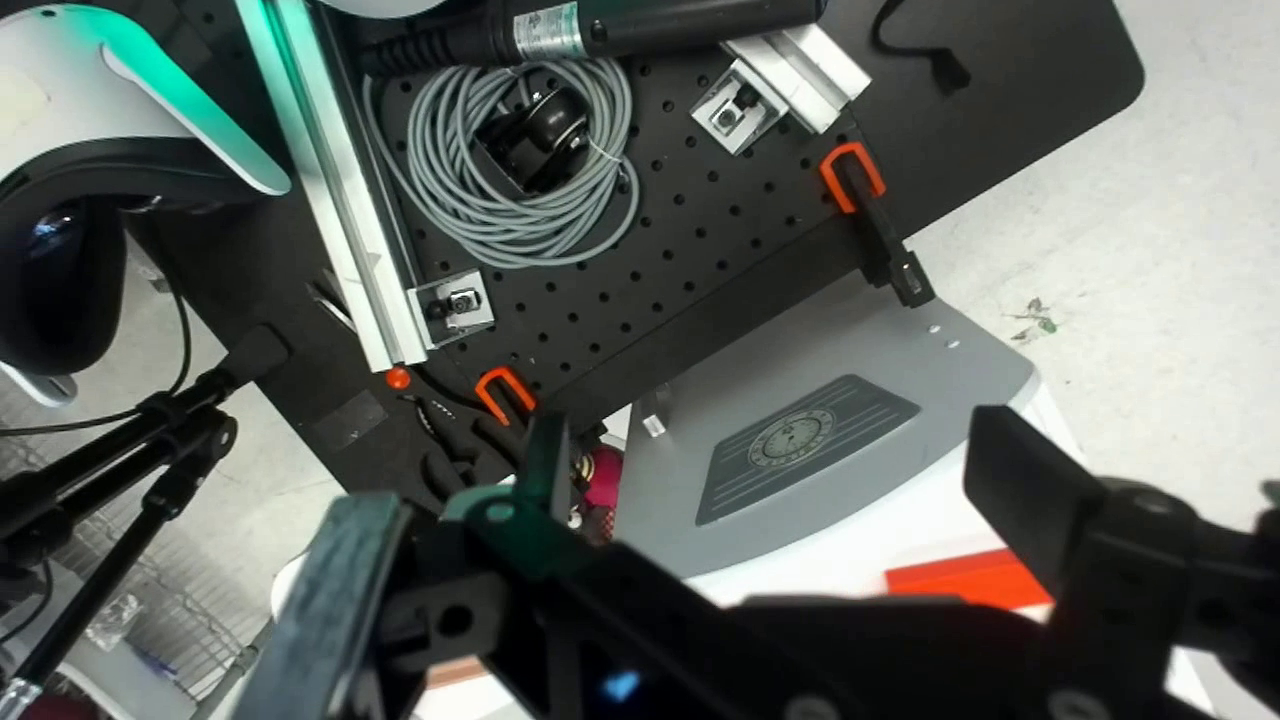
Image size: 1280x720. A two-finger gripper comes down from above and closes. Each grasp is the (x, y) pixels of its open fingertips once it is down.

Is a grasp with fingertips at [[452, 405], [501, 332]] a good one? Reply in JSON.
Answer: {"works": false, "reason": "slips"}

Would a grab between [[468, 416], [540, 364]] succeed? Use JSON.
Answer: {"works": true}

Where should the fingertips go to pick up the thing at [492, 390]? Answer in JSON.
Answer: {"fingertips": [[478, 411], [534, 374]]}

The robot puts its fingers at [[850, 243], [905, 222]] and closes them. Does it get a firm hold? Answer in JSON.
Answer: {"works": true}

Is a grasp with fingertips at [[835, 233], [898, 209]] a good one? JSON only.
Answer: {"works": true}

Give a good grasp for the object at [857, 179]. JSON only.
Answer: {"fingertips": [[845, 236], [899, 209]]}

